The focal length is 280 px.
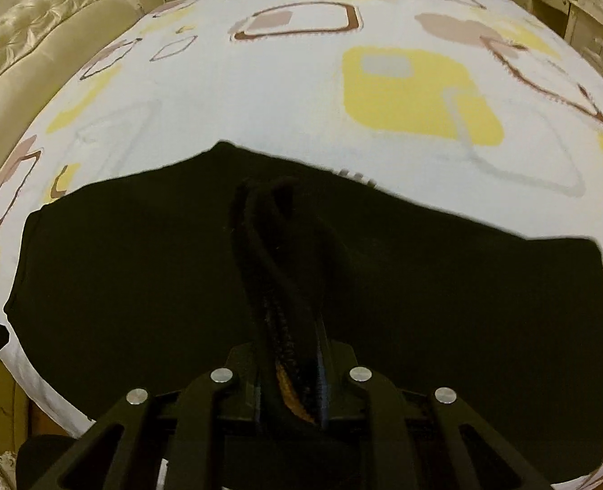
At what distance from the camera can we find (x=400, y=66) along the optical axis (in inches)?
11.52

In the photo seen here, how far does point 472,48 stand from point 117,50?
1.094 meters

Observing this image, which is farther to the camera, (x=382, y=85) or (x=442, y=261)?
(x=382, y=85)

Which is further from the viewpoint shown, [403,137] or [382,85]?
[382,85]

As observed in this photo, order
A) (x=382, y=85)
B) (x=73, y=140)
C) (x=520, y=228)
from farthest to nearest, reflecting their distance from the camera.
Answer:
(x=73, y=140) → (x=382, y=85) → (x=520, y=228)

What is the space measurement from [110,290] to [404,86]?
14.29 inches

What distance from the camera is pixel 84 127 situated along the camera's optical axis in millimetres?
382

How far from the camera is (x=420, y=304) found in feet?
0.489

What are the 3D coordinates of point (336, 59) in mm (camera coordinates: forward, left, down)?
(316, -50, -253)

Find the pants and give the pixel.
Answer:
(278, 268)

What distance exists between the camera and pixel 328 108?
262 mm

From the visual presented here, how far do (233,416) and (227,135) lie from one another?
0.865 feet

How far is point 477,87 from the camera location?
0.855 feet

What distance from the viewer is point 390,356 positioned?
0.137 metres

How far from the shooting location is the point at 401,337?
0.461 ft

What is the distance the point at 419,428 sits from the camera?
0.201 feet

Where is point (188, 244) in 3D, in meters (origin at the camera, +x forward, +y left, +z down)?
(0.193, 0.083, 0.000)

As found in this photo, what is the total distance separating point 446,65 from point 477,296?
0.330 m
